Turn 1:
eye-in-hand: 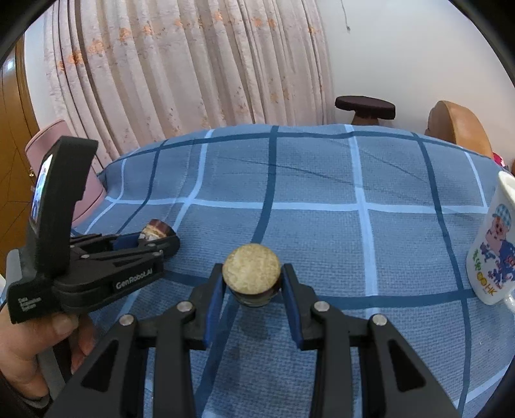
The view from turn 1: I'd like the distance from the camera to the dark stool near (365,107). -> 130.4 cm
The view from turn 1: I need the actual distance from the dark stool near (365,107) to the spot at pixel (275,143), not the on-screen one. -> 169.3 cm
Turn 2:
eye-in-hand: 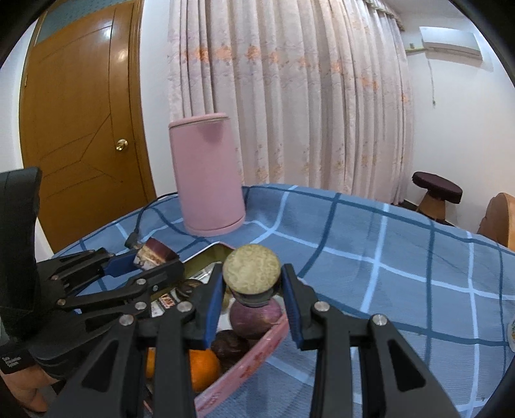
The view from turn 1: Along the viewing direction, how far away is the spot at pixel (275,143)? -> 24.1 cm
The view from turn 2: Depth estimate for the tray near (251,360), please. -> 13.3 cm
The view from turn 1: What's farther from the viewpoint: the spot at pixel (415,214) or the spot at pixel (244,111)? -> the spot at pixel (244,111)
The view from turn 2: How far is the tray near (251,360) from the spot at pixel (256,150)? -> 101.9 cm
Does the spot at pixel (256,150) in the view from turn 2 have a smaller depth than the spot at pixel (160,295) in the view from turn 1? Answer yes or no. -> no
